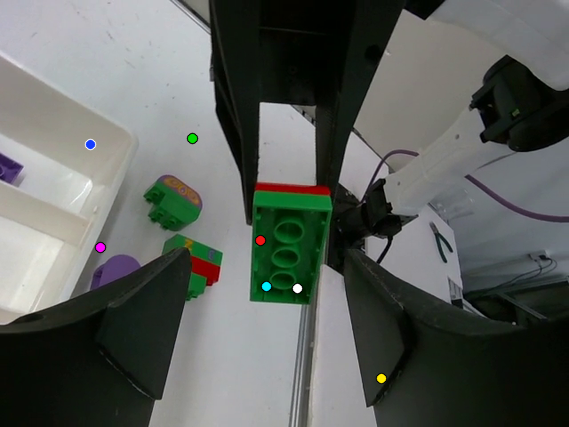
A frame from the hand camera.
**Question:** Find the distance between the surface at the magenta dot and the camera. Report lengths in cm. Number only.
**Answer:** 36.3

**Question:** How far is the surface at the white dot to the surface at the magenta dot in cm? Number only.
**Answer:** 27.3

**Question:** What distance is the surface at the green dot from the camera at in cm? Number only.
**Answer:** 50.6

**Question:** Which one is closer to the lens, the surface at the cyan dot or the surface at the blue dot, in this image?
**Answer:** surface at the cyan dot

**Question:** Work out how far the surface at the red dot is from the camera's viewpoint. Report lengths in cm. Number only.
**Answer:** 15.6

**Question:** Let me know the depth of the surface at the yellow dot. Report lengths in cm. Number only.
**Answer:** 9.4

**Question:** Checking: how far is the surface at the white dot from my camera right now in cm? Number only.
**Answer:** 17.3

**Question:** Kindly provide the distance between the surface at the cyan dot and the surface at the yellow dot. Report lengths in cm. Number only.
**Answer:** 8.7

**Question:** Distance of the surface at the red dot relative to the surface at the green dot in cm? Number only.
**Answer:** 38.9

